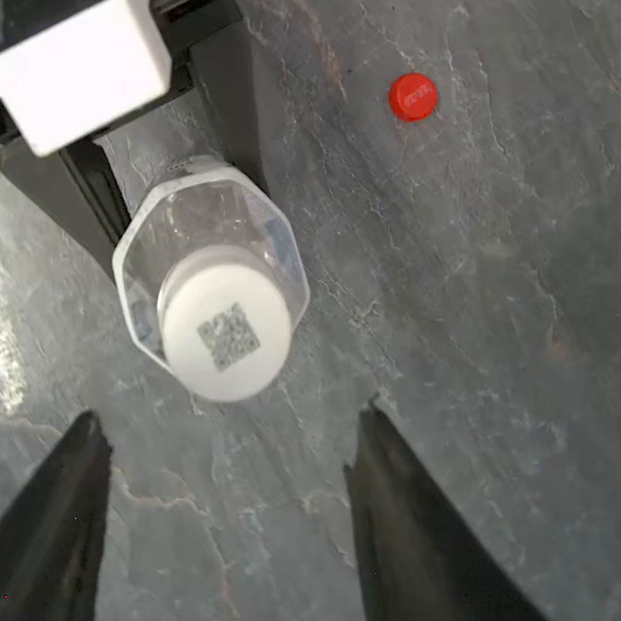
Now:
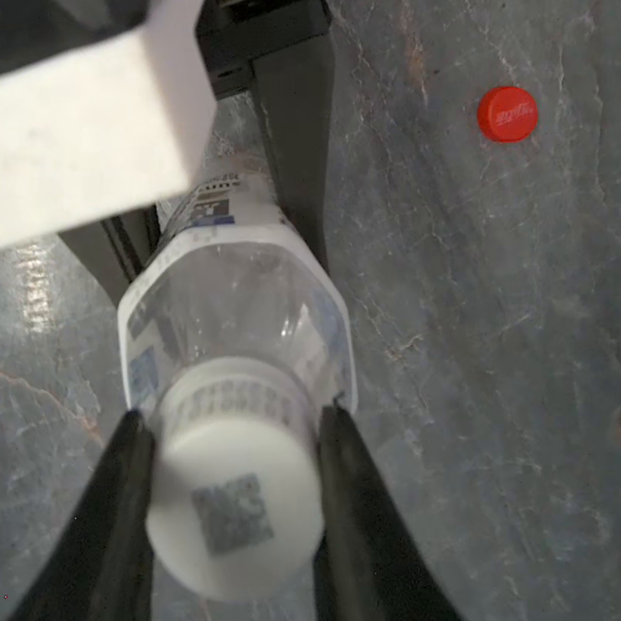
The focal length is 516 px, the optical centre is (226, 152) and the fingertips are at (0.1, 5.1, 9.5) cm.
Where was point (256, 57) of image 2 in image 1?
[191, 45]
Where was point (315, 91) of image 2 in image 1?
[240, 66]
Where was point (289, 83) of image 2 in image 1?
[219, 63]
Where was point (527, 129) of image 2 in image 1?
[431, 106]
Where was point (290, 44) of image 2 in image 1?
[215, 31]
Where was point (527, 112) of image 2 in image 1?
[428, 92]
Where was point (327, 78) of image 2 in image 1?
[246, 60]
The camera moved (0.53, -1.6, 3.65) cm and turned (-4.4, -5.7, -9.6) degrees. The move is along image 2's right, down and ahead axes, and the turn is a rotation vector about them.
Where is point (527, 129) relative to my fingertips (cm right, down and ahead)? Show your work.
In image 1: (431, 106)
Lens distortion: small, but non-square pixels can throw off triangulation
Depth ~ 28.5 cm
Right of the camera = (x - centre x) * depth / focal length = (527 - 226) * 28.5 / 516 = 16.6 cm
Down from the camera = (y - centre y) * depth / focal length = (129 - 152) * 28.5 / 516 = -1.3 cm
From the fingertips = (right, down, depth) - fingertips = (16.6, -1.3, 28.5) - (0.1, 5.1, 9.5) = (16.5, -6.4, 19.0) cm
Between the fingers? no
